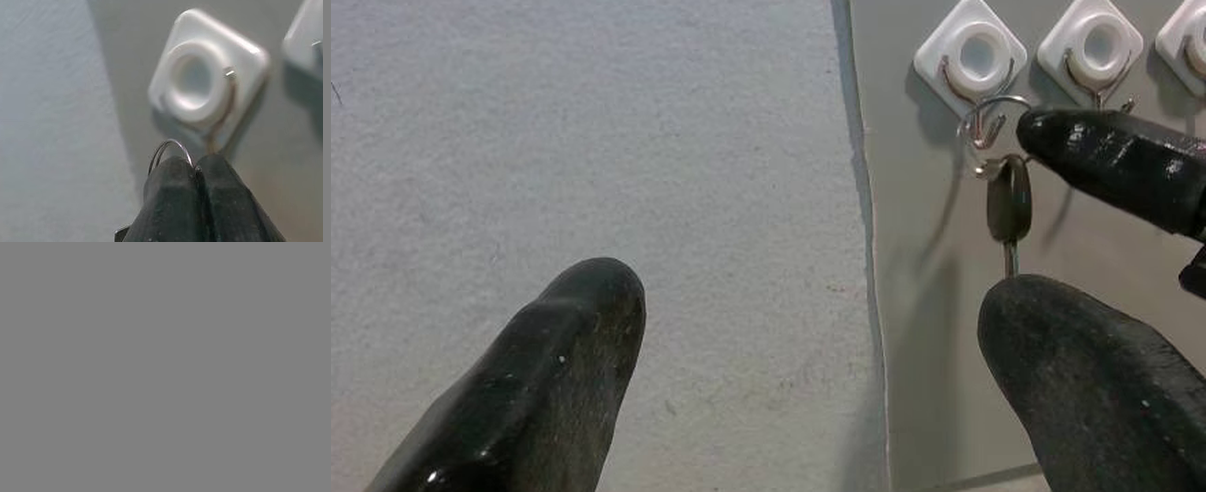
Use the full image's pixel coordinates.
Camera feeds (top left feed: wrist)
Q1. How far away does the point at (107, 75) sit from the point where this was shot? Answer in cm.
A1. about 18.9 cm

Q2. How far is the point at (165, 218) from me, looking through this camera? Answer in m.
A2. about 0.064 m

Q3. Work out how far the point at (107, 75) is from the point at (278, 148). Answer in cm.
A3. about 10.3 cm

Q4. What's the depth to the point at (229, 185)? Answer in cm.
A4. about 7.5 cm

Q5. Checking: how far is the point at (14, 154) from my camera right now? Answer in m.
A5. about 0.278 m

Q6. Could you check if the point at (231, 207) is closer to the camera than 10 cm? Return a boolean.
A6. true

